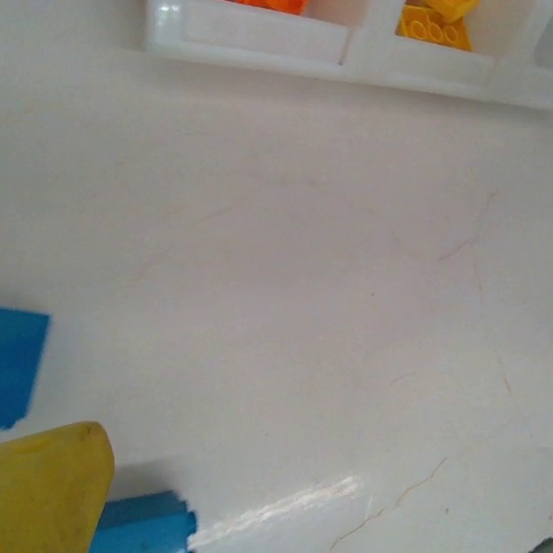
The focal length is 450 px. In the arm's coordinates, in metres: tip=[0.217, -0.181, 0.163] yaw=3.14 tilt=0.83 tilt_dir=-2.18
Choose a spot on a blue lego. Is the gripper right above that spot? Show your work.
Blue lego: pixel (1, 340)
Where the gripper would land: (175, 402)
Gap right in the picture ≈ -0.069 m
Gap up in the picture ≈ 0.026 m
Picture right, in the arm's axes = (cos(yaw), sin(yaw)) = (cos(3.14), sin(3.14)) = (-1.000, 0.002)
Picture up, in the arm's axes = (-sin(yaw), cos(yaw)) = (-0.002, -1.000)
Move = gap right * picture right + gap up * picture up = -0.069 * (-1.000, 0.002) + 0.026 * (-0.002, -1.000) = (0.069, -0.026) m
New position = tip + move = (0.217, -0.181) + (0.069, -0.026) = (0.286, -0.207) m
Distance to move = sqrt(0.069^2 + (-0.026)^2) = 0.074 m
Lined up (within 0.02 m)? 0.074 >= 0.02, so no
